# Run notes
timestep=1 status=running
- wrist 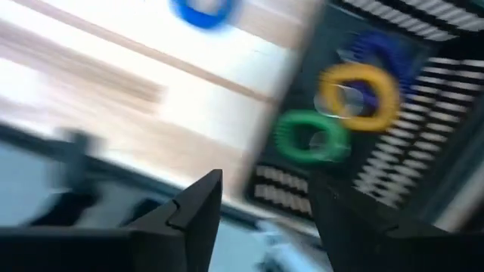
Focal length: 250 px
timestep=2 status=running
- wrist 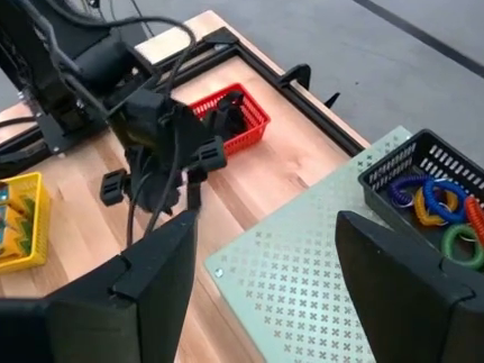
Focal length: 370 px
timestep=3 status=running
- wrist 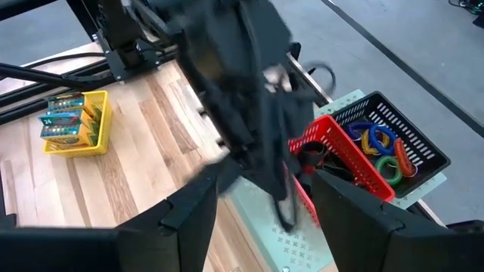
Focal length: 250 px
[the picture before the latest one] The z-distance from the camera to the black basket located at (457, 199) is 40.6 centimetres.
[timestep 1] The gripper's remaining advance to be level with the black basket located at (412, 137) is 6.5 centimetres.
